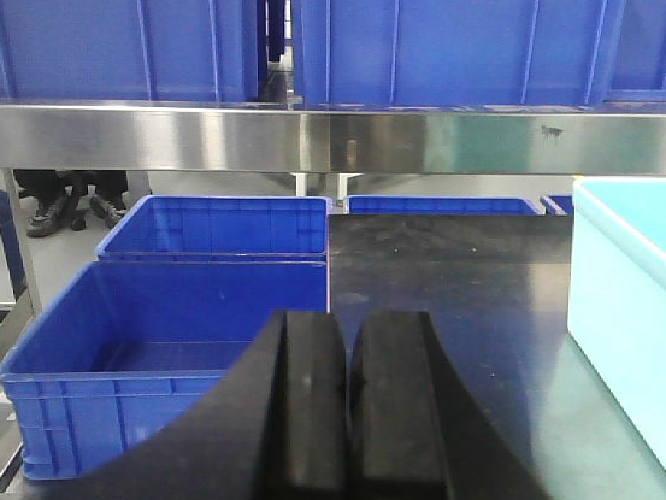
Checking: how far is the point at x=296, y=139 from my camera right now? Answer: 21.8 in
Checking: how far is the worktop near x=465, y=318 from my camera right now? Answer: 16.9 in
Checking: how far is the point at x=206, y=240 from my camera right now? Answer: 49.7 in
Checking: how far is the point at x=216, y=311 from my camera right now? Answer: 40.1 in
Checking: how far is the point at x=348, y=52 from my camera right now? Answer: 23.0 in
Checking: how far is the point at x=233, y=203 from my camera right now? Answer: 48.8 in
